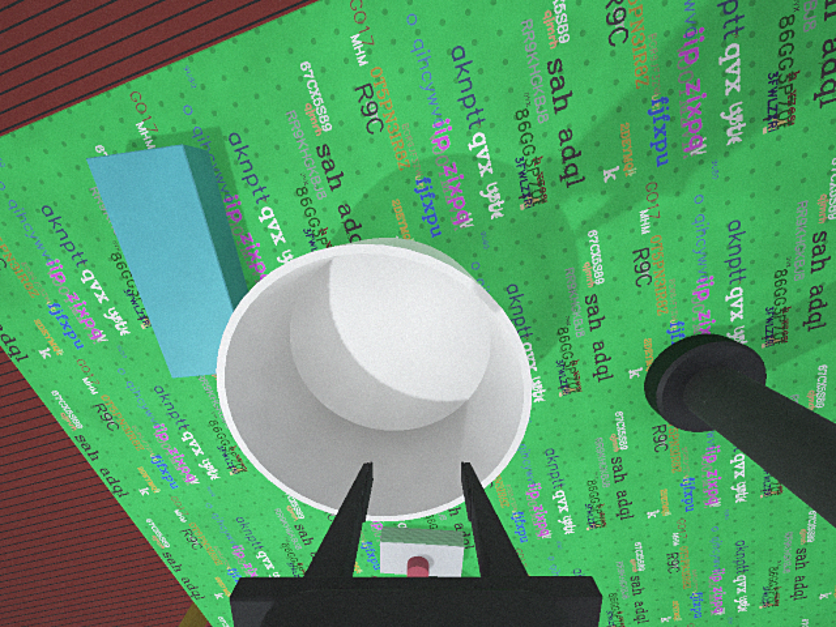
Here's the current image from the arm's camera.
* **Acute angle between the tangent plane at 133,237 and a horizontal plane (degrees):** 0°
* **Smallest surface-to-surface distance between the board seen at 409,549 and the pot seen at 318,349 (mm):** 132 mm
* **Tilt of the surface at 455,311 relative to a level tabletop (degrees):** 0°
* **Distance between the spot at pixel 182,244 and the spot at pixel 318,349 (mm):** 131 mm
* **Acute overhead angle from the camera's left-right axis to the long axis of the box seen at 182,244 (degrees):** 83°
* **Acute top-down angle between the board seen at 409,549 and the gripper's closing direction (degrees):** 2°
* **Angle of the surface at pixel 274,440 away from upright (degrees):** 3°
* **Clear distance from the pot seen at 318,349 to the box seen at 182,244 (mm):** 22 mm
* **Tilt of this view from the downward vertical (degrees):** 18°
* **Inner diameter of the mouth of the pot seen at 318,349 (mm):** 188 mm
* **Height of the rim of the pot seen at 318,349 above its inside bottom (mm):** 89 mm
